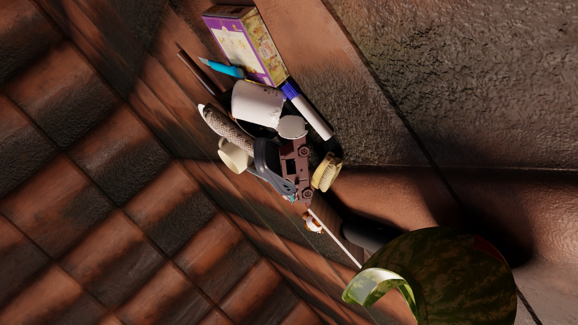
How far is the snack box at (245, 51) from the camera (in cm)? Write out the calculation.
Edges: (224, 5), (274, 87)
Real size parallel to the image plane ≈ 18.0 cm
Size in pixels = √((274 - 224)² + (87 - 5)²) = 96 px
Focal length ≈ 410 px
Depth = focal length · real size / size in pixels = 410 · 18.0 / 96 = 76.9 cm
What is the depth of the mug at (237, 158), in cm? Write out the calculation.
Edges: (218, 142), (247, 168)
Real size parallel to the image plane ≈ 11.6 cm
Size in pixels = √((247 - 218)² + (168 - 142)²) = 39 px
Depth = focal length · real size / size in pixels = 410 · 11.6 / 39 = 121.9 cm
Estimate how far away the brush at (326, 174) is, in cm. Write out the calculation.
Edges: (337, 157), (316, 189)
Real size parallel to the image plane ≈ 8.4 cm
Size in pixels = √((337 - 316)² + (189 - 157)²) = 38 px
Depth = focal length · real size / size in pixels = 410 · 8.4 / 38 = 90.6 cm
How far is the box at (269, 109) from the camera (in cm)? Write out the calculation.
Edges: (231, 100), (307, 131)
Real size parallel to the image plane ≈ 16.5 cm
Size in pixels = √((307 - 231)² + (131 - 100)²) = 82 px
Depth = focal length · real size / size in pixels = 410 · 16.5 / 82 = 82.5 cm
